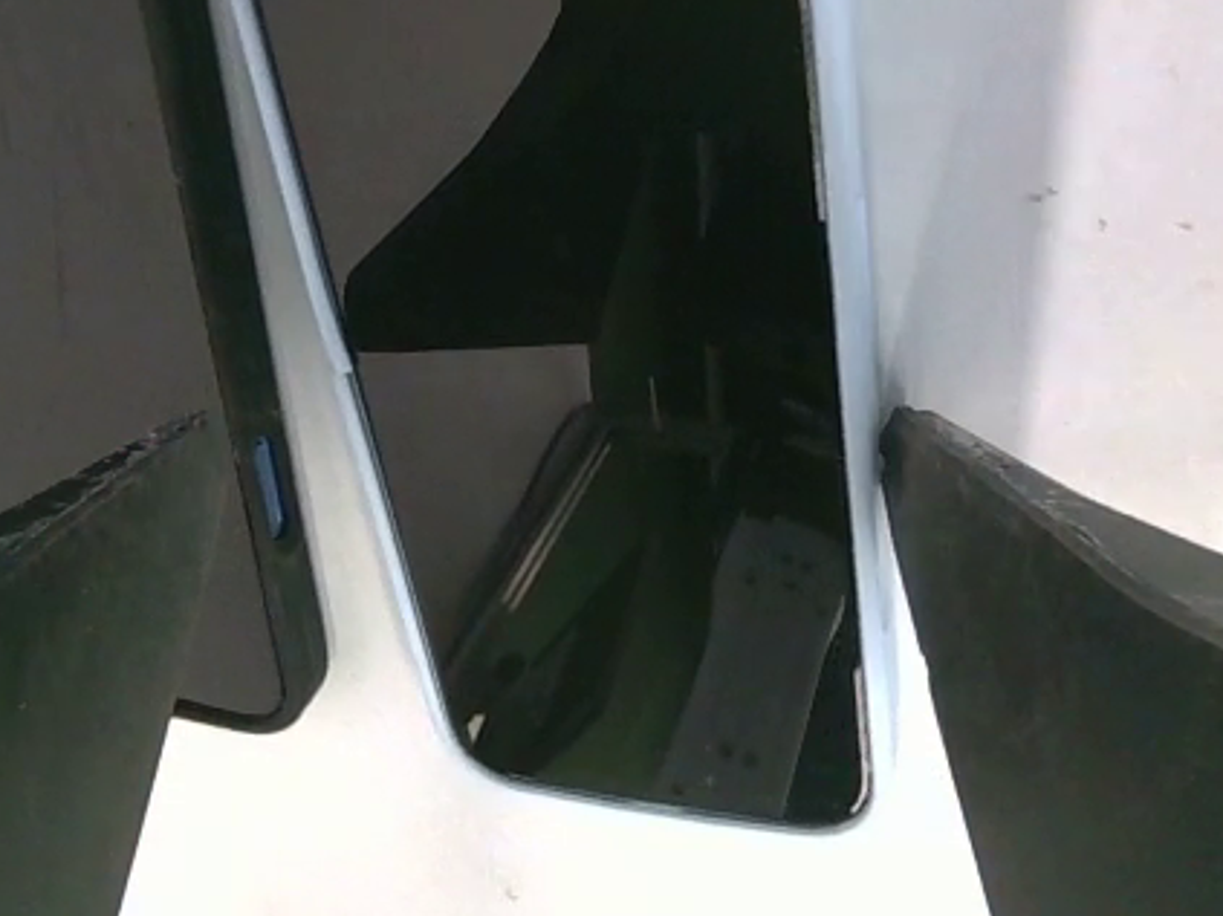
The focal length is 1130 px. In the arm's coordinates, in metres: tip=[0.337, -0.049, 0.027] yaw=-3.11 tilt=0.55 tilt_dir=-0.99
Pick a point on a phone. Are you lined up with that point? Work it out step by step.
Phone: pixel (556, 296)
Where the gripper would land: (573, 403)
Gap right in the image ≈ -0.001 m
Gap up in the image ≈ 0.016 m
Image right, in the arm's axes = (cos(yaw), sin(yaw)) = (cos(-3.11), sin(-3.11)) = (-1.000, -0.032)
Image up, in the arm's axes = (-sin(yaw), cos(yaw)) = (0.032, -1.000)
Move = gap right · image right + gap up · image up = -0.001 · (-1.000, -0.032) + 0.016 · (0.032, -1.000) = (0.002, -0.016) m
New position = tip + move = (0.337, -0.049) + (0.002, -0.016) = (0.339, -0.065) m
Length of the move = √(0.002² + (-0.016)²) = 0.016 m
Lined up (within 0.02 m)? 0.016 < 0.02, so yes
